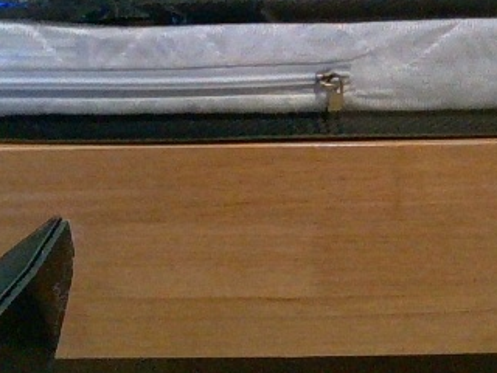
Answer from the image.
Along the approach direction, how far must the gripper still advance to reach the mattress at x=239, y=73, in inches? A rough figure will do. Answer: about 7 in
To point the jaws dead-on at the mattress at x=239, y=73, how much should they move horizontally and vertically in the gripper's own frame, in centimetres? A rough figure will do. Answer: left by 2 cm / down by 7 cm
